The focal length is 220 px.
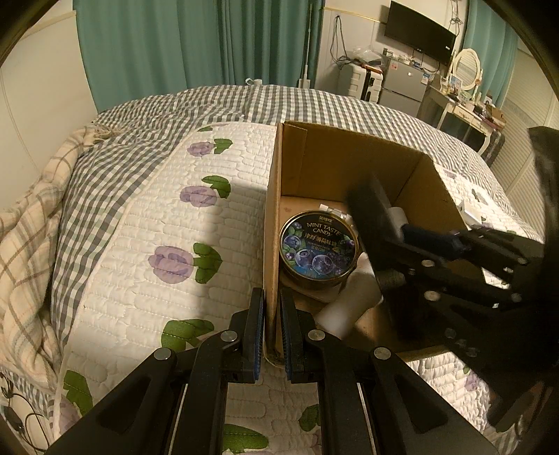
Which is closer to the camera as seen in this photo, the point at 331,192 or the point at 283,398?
the point at 283,398

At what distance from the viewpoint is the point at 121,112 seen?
1.622 ft

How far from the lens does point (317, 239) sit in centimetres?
19.8

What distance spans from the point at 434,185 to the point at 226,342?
257mm

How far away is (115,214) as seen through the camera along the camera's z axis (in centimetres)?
21.2

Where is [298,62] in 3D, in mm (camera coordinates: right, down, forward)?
(273, -1721, 1554)

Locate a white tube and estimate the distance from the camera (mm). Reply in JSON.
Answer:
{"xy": [353, 297], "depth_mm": 167}

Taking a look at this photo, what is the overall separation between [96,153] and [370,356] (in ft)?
1.551

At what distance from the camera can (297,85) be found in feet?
5.821

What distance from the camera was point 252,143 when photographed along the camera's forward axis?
329mm

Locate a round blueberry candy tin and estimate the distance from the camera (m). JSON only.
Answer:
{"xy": [318, 246], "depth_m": 0.194}

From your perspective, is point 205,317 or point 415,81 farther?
point 415,81

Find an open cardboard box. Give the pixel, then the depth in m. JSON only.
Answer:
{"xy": [353, 164], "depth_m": 0.235}

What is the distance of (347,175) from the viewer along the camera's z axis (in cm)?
24.9

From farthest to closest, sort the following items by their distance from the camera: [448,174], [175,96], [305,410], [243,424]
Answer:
[175,96] > [448,174] > [305,410] > [243,424]

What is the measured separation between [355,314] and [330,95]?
54.9 centimetres

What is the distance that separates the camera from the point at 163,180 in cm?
26.6

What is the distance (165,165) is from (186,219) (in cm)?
12.8

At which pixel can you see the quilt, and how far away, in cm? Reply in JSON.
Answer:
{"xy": [167, 227], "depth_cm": 21.8}

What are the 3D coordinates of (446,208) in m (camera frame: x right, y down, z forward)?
(0.188, -0.034, 0.172)

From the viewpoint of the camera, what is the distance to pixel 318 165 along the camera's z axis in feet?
0.794
